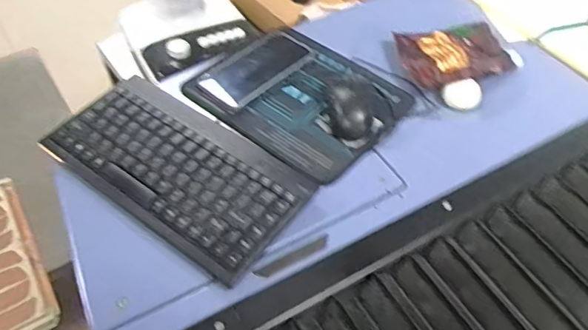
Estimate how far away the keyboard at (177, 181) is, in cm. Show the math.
Edges: (90, 103), (273, 238)
True span parallel to the image plane ~ 25.3 cm
Span in the image = sqrt((273 - 90)**2 + (238 - 103)**2) = 227 px
Focal length ~ 500 px
Distance from the camera = focal length * true span / span in the image = 500 * 25.3 / 227 = 55.7 cm
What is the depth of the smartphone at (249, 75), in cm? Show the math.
Edges: (215, 96), (295, 40)
True span parallel to the image plane ~ 13.6 cm
Span in the image = sqrt((295 - 215)**2 + (96 - 40)**2) = 98 px
Distance from the camera = focal length * true span / span in the image = 500 * 13.6 / 98 = 69.4 cm
